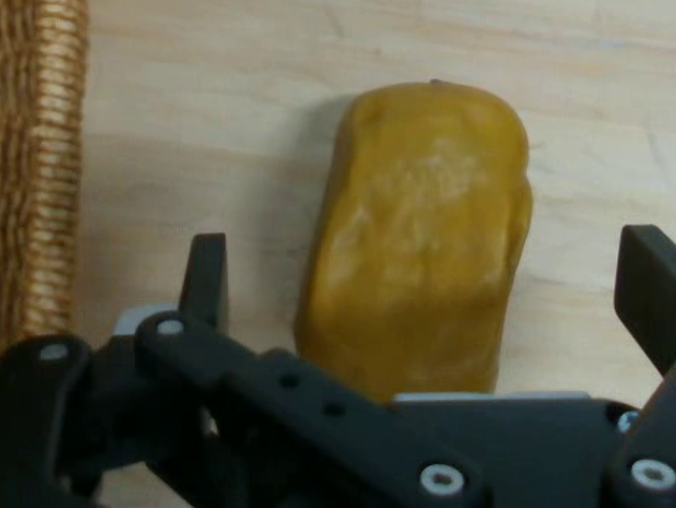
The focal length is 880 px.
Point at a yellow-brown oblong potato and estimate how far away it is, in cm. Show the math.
Position in the image: (422, 230)
Endpoints: (320, 220), (517, 264)
Span in the image = √((517 - 320)² + (264 - 220)²) = 202 px
Actual span ≈ 4.8 cm
Depth = focal length × actual span / span in the image = 880 × 4.8 / 202 = 20.9 cm
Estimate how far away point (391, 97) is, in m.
0.23
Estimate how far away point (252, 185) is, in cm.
26.1
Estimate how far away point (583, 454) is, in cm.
10.6
